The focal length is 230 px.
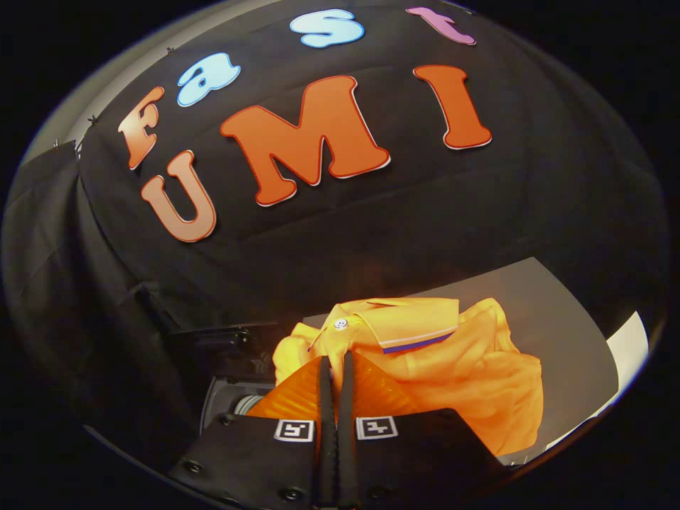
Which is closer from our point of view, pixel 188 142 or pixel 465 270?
pixel 188 142

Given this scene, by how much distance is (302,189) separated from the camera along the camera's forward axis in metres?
0.570

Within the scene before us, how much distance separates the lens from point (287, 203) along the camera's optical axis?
0.591 m

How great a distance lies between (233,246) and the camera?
0.669m

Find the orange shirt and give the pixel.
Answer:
(444, 368)

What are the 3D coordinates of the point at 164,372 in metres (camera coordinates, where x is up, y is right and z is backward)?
(-0.601, -0.784, -0.642)

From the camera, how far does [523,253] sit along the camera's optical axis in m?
0.635

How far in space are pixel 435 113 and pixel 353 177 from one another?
31.2 centimetres

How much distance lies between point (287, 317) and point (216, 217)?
0.486 metres

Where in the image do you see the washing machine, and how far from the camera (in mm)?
(227, 382), 523 mm

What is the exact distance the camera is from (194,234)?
2.141 feet

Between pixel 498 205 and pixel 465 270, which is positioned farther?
pixel 465 270

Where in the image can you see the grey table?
(556, 319)

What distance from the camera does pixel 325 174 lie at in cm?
54.8

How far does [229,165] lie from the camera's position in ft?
1.753

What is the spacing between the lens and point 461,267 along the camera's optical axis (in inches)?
26.76

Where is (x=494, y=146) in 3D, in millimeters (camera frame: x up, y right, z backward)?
(361, 448, -466)

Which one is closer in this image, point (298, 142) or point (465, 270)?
point (298, 142)

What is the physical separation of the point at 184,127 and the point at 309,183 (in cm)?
47.7

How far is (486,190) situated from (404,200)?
26.5 centimetres
